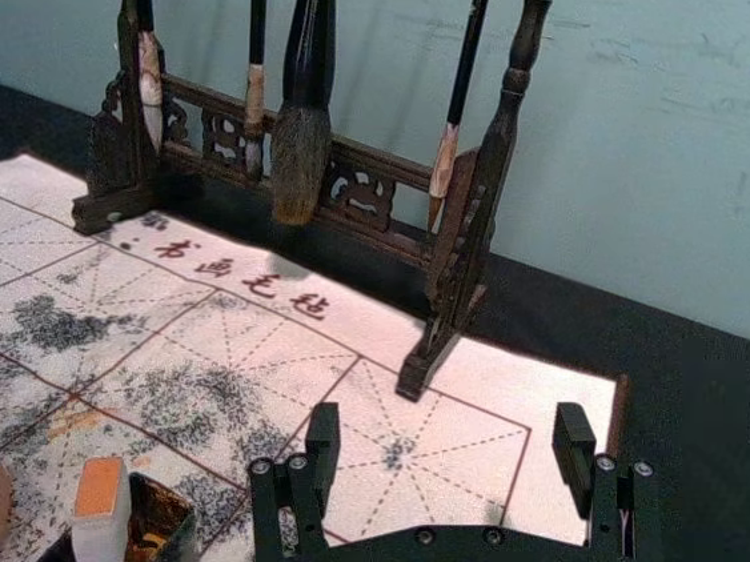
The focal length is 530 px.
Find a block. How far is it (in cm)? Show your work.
Position in the image: (100, 520)
Endpoints: (74, 511), (128, 518)
Apparent size = √((128 - 74)² + (518 - 511)²) = 54 px
Physical size ≈ 1.4 cm
Depth = focal length · physical size / apparent size = 530 · 1.4 / 54 = 13.7 cm
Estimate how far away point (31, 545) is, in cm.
18.8
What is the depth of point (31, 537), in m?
0.190
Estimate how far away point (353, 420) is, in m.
0.258
